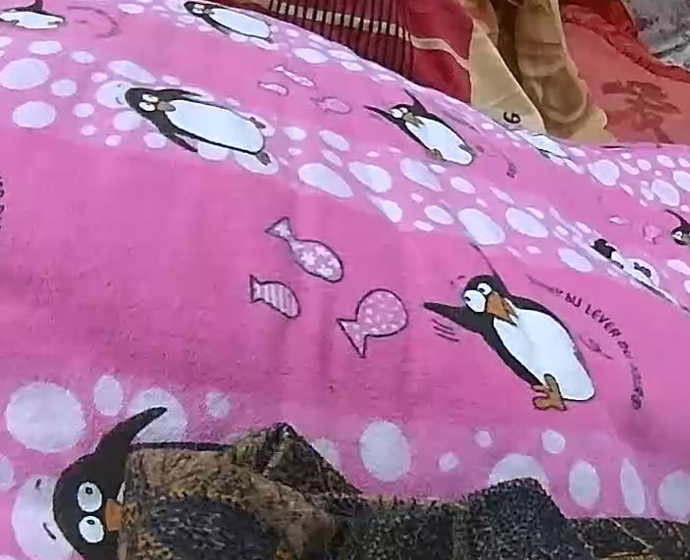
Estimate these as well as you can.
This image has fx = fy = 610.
1. Where in the image do you see the pink penguin quilt, and how far from the camera (in inches)? It may not be in the frame, in which case answer NOT_FOUND.
x=206, y=256, 6 inches
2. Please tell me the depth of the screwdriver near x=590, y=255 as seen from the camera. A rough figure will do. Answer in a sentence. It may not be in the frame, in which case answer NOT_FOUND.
NOT_FOUND
3. The spot at pixel x=394, y=44 — depth? A rough figure will do. Answer in a sentence.
The camera is 22 inches from the spot at pixel x=394, y=44.
4. How far off is the spot at pixel x=229, y=345 from the spot at pixel x=518, y=133? A rough figure will do. Answer in a sentence.
They're about 11 inches apart.
